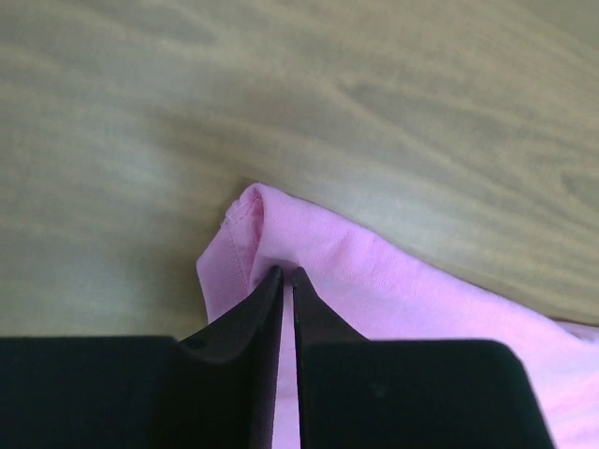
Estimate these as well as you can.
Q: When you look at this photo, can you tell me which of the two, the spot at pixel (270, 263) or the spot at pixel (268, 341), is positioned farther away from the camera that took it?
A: the spot at pixel (270, 263)
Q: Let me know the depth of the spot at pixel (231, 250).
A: 0.144 m
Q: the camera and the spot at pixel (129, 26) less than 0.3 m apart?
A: yep
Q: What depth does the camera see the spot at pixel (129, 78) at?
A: 0.126 m
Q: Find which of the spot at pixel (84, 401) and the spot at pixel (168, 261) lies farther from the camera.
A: the spot at pixel (168, 261)
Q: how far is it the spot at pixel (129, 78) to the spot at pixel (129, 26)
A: 0.017 m
